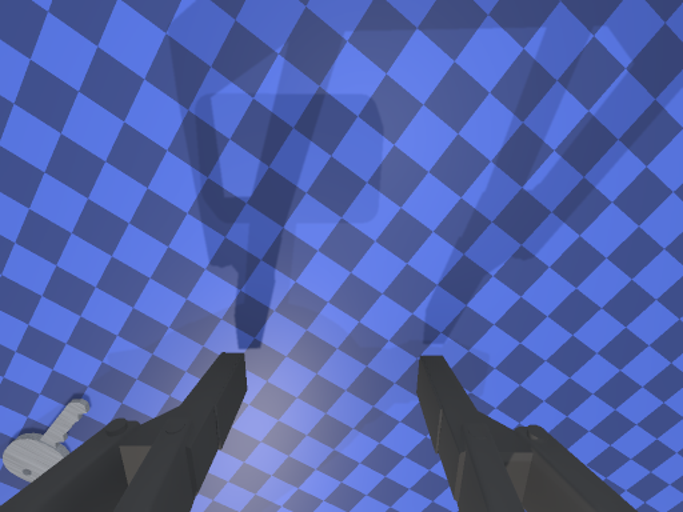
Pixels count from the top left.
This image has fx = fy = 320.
> Which is further into the scene, pixel x=366, y=2 or the key at x=44, y=447? Format: JSON
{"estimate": "key at x=44, y=447"}
> Pixel x=366, y=2 to the key at x=44, y=447, how far in cm? Format: JSON
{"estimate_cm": 21.4}
> Work out how far pixel x=214, y=270 is from the camera's viewpoint. [cm] Format: JSON
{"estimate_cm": 11.9}
> What distance separates pixel x=310, y=50 from the camera in cm? Format: JSON
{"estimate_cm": 9.7}
